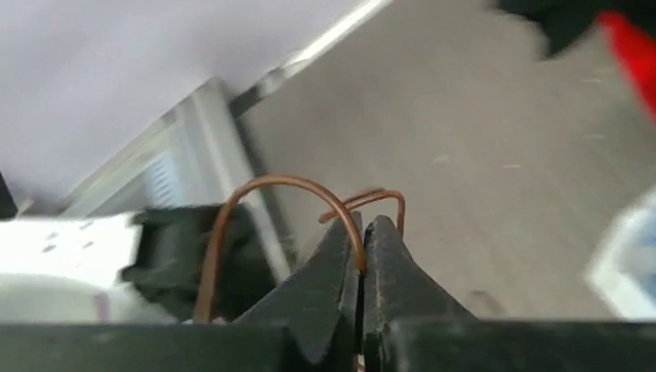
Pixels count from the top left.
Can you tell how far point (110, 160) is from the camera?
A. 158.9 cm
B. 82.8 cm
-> B
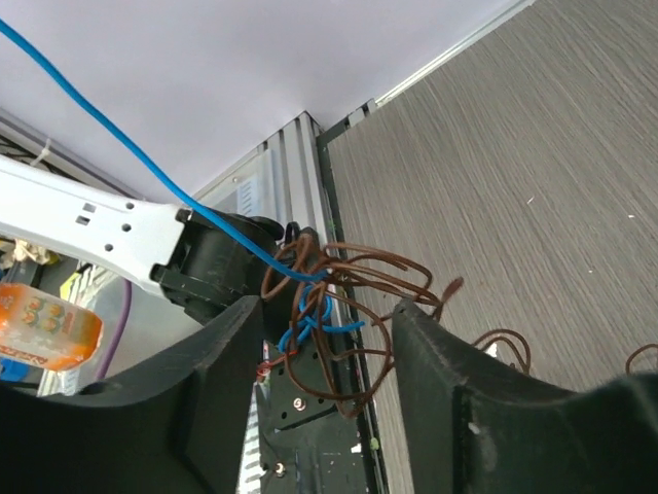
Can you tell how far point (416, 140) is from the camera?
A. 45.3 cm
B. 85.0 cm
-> A
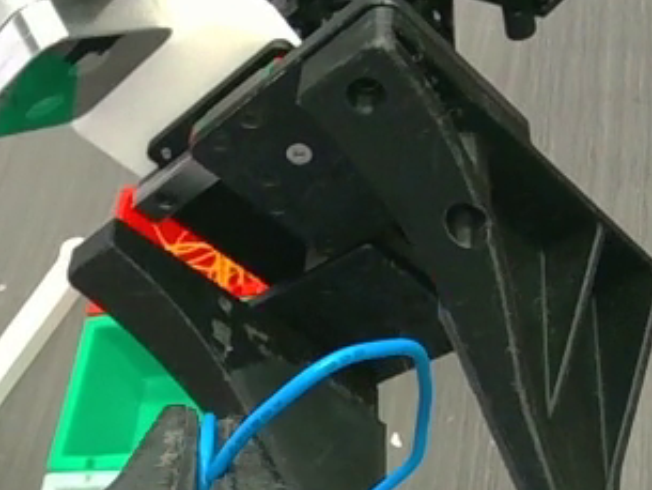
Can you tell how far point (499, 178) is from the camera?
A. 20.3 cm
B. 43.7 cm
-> A
